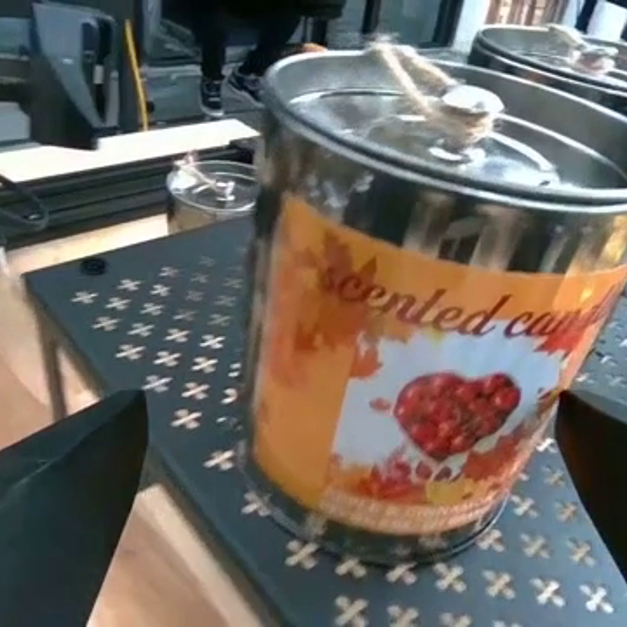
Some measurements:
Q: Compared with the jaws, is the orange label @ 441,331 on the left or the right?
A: right
